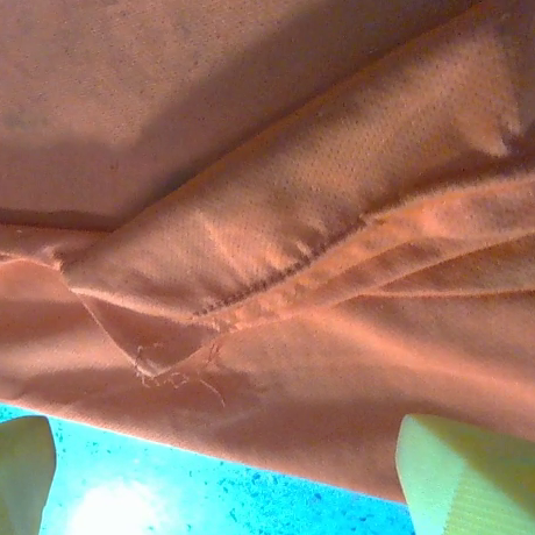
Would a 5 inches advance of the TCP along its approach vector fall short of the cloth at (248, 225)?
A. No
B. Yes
A
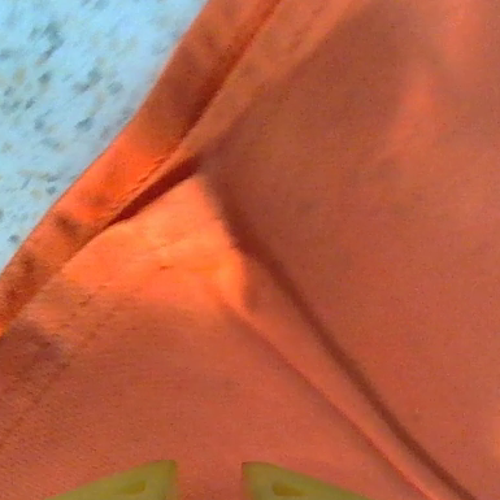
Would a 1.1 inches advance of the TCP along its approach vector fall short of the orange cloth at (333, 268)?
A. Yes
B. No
A
